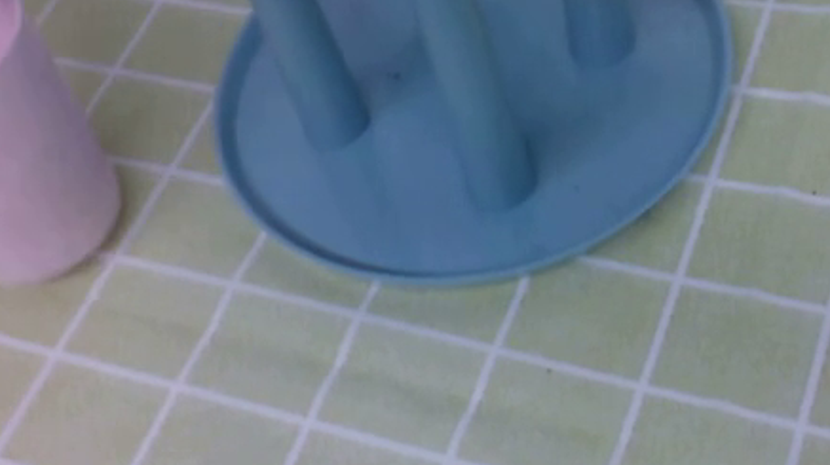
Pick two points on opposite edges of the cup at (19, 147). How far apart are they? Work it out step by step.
Real size ~ 10.4 cm
Opposite edges: (19, 2), (19, 283)
Size in pixels = 283 - 2 = 281 px
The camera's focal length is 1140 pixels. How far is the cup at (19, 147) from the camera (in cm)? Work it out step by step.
Distance from the camera = focal length * real size / size in pixels = 1140 * 10.4 / 281 = 42.2 cm
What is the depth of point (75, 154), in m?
0.412
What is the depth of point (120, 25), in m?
0.502
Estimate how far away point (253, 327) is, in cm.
40.7
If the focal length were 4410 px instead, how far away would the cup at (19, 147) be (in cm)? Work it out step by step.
Distance from the camera = focal length * real size / size in pixels = 4410 * 10.4 / 281 = 163.2 cm
